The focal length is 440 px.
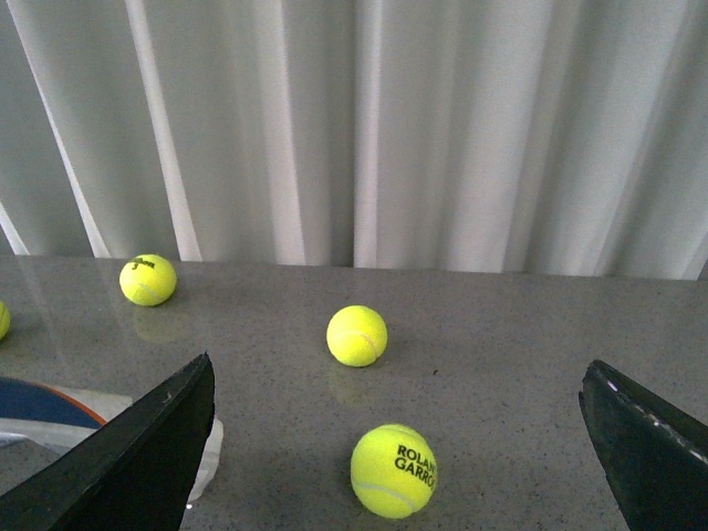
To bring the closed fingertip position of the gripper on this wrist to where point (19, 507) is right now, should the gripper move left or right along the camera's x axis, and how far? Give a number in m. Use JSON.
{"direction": "left", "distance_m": 0.052}

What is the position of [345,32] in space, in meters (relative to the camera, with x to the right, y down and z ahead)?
(-0.011, -0.302, 0.554)

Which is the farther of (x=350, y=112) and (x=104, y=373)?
(x=350, y=112)

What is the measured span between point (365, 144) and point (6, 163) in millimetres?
523

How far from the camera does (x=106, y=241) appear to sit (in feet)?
2.31

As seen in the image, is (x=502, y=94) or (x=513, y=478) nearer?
(x=513, y=478)

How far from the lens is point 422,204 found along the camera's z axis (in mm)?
672

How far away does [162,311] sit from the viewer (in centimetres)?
59.8

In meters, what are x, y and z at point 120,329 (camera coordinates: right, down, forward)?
(-0.301, 0.075, 0.563)

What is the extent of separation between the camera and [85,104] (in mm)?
598

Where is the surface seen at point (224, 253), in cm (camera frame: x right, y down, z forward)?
(-21.7, -2.8, 73.2)

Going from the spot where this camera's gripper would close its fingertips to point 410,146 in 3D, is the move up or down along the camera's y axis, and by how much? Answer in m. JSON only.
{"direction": "up", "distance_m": 0.195}

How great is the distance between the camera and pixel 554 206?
0.68m

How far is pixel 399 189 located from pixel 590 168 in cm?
27.2

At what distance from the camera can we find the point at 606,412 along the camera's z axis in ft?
0.30

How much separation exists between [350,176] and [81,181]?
1.296 ft

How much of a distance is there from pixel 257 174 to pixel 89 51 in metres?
0.26

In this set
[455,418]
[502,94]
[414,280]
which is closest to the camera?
[455,418]

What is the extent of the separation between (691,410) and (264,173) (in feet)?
1.97

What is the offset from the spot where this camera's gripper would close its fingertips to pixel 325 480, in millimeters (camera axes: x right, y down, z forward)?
(-32, 157, 275)

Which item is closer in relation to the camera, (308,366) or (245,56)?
(308,366)

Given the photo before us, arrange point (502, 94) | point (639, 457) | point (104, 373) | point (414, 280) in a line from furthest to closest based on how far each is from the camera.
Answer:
1. point (414, 280)
2. point (502, 94)
3. point (104, 373)
4. point (639, 457)

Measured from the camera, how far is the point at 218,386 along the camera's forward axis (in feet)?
1.55

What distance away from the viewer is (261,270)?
2.298ft

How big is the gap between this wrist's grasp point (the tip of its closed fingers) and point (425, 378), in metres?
0.41

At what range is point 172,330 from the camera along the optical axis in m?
0.56

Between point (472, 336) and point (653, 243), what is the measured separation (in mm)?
372
